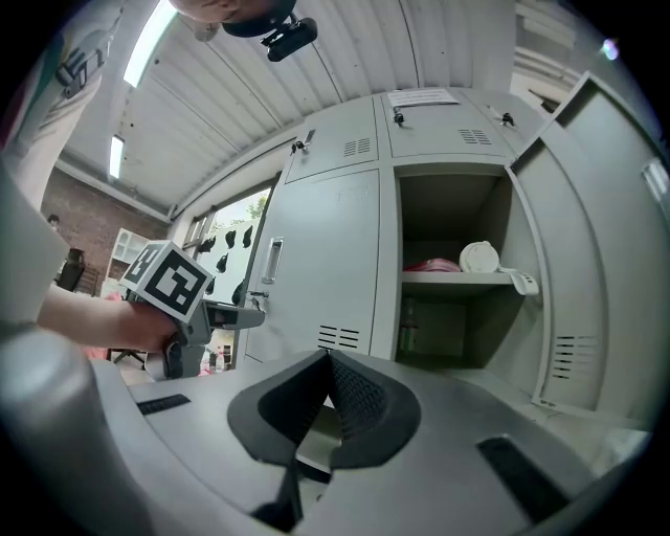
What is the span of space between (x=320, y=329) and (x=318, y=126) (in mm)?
640

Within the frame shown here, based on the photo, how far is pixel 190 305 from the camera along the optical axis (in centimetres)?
13.2

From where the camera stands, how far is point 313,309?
26.0cm

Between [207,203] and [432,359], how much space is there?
11.239ft

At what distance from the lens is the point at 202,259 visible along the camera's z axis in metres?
2.00

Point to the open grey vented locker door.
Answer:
(570, 314)

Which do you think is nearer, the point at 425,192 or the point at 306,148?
the point at 425,192

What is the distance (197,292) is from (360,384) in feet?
0.59

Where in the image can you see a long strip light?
[146,43]

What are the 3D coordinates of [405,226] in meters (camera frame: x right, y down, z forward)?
(0.248, -0.154, 0.487)

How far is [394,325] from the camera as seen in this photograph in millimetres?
204

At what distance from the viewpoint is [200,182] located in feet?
6.73

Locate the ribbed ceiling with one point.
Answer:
(262, 98)

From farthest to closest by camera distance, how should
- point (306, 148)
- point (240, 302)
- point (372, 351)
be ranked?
point (240, 302) > point (306, 148) > point (372, 351)

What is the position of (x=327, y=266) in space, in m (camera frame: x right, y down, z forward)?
(-0.007, -0.011, 0.272)

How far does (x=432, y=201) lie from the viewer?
340 mm

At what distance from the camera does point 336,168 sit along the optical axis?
0.34 metres

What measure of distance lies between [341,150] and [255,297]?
41.9 cm

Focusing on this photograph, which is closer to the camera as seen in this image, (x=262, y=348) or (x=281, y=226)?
(x=262, y=348)

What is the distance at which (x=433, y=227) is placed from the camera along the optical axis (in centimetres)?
46.1
